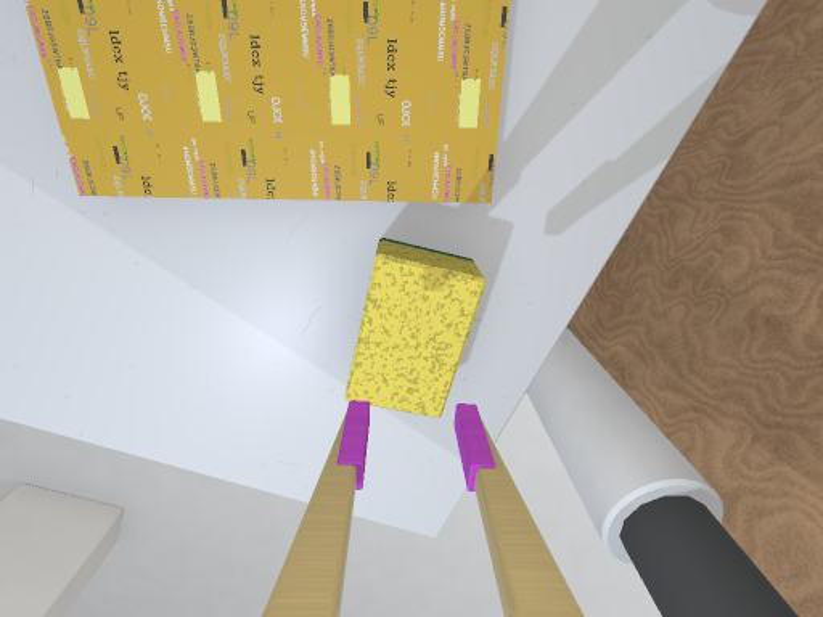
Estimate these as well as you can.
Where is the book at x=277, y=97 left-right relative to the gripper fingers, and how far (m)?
Centering the tool tip on the book at x=277, y=97 calls for a sideways translation of 0.062 meters left.
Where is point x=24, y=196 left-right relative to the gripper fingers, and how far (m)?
Centering the tool tip on point x=24, y=196 calls for a sideways translation of 0.205 meters left.
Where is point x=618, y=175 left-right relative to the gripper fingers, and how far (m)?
Centering the tool tip on point x=618, y=175 calls for a sideways translation of 0.116 meters right.
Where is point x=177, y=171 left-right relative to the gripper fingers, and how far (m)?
Centering the tool tip on point x=177, y=171 calls for a sideways translation of 0.116 meters left.
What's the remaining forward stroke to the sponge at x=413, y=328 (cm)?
In the pointing direction, the distance still to close between the jaws and the sponge at x=413, y=328 is 5.9 centimeters.
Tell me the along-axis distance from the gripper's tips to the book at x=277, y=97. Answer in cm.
The approach-axis offset between the TCP and the book at x=277, y=97 is 8.6 centimeters.
